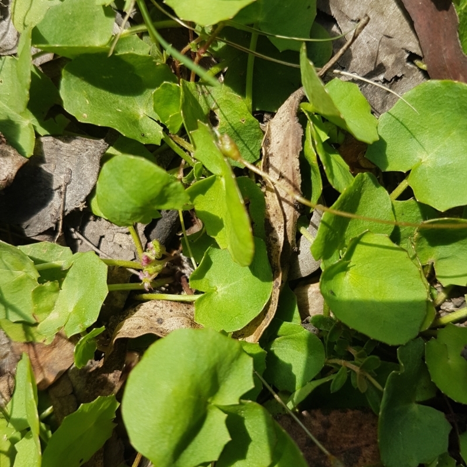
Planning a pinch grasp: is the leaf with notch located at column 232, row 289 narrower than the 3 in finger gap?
Yes

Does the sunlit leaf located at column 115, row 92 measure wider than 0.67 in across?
Yes

